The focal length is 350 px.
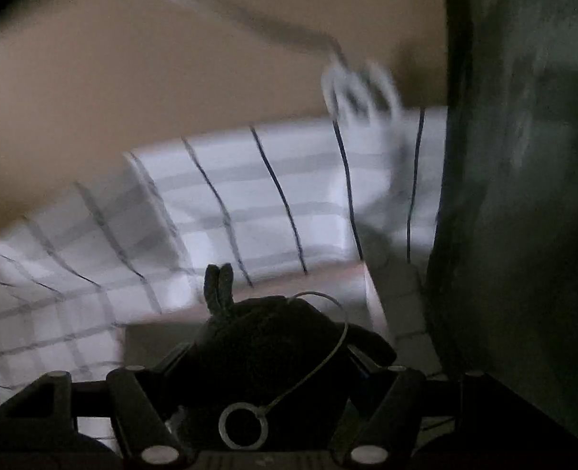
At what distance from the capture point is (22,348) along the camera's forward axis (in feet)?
0.88

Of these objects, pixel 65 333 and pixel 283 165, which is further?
pixel 65 333

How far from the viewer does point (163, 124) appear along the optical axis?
0.21 m

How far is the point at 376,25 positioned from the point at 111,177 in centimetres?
20.0

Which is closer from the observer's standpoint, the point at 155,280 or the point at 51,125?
the point at 51,125

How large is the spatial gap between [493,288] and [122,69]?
0.805 feet

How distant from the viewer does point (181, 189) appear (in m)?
0.24

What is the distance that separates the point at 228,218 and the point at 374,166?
0.11 m

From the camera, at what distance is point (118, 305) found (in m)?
0.29

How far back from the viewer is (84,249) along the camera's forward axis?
0.777ft

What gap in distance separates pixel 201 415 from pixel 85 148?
0.20 metres

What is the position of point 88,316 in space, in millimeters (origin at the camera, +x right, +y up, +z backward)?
(-183, -72, -283)

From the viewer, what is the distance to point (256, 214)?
24.6cm

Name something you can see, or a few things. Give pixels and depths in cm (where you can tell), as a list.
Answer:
- pale box (322,289): 24.3 cm
- metal key ring (243,425)
- coiled white cable (360,89)
- dark glossy panel (546,184): 11.6 cm
- black plush toy (260,327)

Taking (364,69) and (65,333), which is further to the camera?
(65,333)

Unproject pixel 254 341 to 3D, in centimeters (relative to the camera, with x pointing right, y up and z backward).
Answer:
(-1.1, -3.6, -11.6)

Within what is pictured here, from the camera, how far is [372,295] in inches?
9.25

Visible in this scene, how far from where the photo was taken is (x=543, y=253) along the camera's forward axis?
0.13 m
